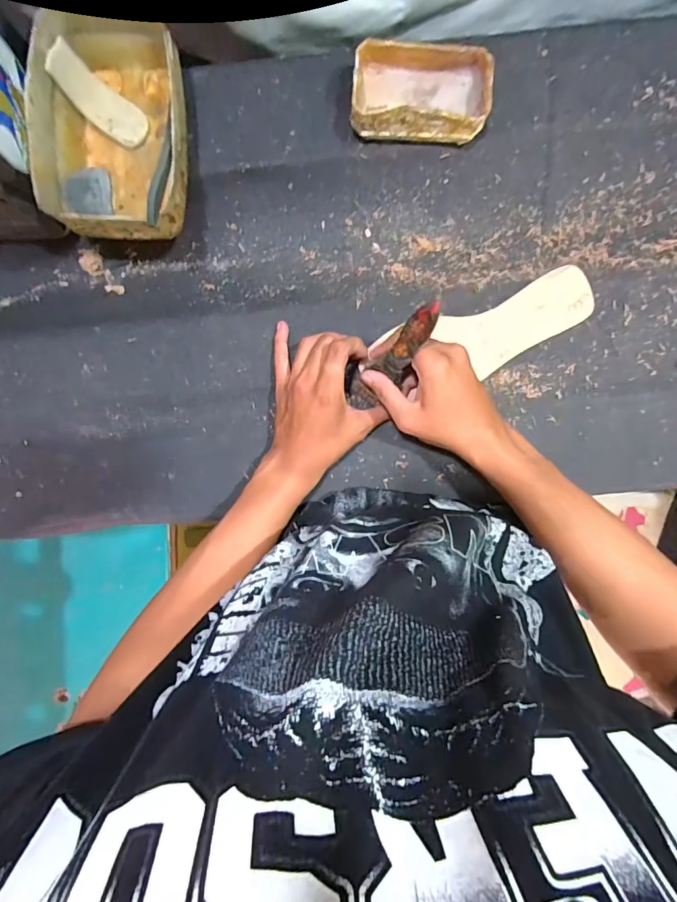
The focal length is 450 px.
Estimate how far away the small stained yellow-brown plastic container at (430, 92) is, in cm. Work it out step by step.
Edge pixels: (351, 92), (493, 92)
True size ≈ 13.5 cm
Apparent size = 493 - 351 = 142 px
Depth = focal length * true size / apparent size = 450 * 13.5 / 142 = 42.8 cm
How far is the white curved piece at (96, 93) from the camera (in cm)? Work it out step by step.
Edge pixels: (47, 52), (143, 142)
True size ≈ 12.6 cm
Apparent size = sqrt((143 - 47)^2 + (142 - 52)^2) = 132 px
Depth = focal length * true size / apparent size = 450 * 12.6 / 132 = 43.0 cm
